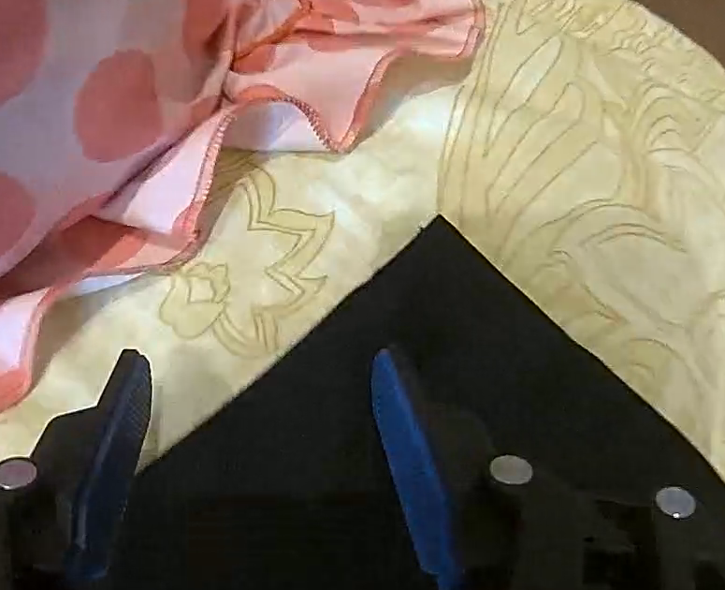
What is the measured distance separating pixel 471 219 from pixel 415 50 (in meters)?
0.058

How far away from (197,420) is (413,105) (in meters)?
0.106

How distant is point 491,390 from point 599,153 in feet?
0.262

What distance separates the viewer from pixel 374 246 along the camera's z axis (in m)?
0.148

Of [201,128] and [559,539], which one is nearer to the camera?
[559,539]

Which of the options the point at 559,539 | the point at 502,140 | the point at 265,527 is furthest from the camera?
the point at 502,140

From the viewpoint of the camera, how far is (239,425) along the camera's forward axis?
0.423 feet

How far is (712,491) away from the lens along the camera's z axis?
0.124m

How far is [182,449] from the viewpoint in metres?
0.126

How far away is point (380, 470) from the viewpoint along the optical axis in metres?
0.126

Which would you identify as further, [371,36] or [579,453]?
[371,36]

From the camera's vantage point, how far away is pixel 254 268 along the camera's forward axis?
0.475 feet

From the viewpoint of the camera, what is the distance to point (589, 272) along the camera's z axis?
14.7 centimetres

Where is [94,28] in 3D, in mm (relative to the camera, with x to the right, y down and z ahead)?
(-53, -53, 98)

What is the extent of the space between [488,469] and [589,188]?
102 millimetres

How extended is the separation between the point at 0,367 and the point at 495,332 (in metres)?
0.124

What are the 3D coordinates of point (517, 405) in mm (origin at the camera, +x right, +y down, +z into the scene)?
(37, 27, 133)

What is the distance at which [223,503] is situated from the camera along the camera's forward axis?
12.2 centimetres

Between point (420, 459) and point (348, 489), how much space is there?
3.9 centimetres

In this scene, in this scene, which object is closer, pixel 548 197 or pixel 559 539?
pixel 559 539

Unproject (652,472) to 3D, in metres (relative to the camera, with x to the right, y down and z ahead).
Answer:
(0.073, 0.045, 0.126)

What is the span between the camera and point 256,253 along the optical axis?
146 mm

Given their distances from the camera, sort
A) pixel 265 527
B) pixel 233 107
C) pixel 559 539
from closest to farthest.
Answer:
pixel 559 539 → pixel 265 527 → pixel 233 107
